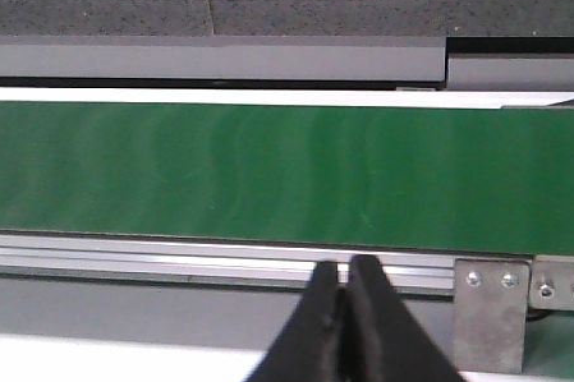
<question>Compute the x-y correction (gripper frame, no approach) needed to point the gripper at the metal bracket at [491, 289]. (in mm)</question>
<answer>Right 66 millimetres and down 100 millimetres</answer>
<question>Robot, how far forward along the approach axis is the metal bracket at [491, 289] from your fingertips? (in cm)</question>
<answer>15.3 centimetres</answer>
